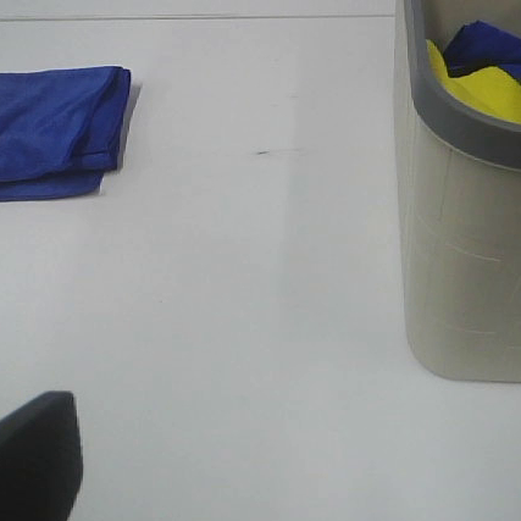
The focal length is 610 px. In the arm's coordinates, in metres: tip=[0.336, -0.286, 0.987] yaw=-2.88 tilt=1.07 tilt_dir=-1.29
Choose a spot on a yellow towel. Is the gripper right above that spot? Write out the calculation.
Yellow towel: pixel (488, 90)
Spot straight below the gripper: below the image
Offset right in the image ≈ 0.136 m
Offset up in the image ≈ 0.346 m
Image right, in the arm's axes = (cos(yaw), sin(yaw)) = (cos(-2.88), sin(-2.88)) = (-0.966, -0.259)
Image up, in the arm's axes = (-sin(yaw), cos(yaw)) = (0.259, -0.966)
Move = offset right × image right + offset up × image up = 0.136 × (-0.966, -0.259) + 0.346 × (0.259, -0.966) = (-0.042, -0.369) m
New position = tip + move = (0.336, -0.286) + (-0.042, -0.369) = (0.294, -0.655) m
Length of the move = √((-0.042)² + (-0.369)²) = 0.371 m
Lined up (within 0.02 m)? 0.371 ≥ 0.02, so no
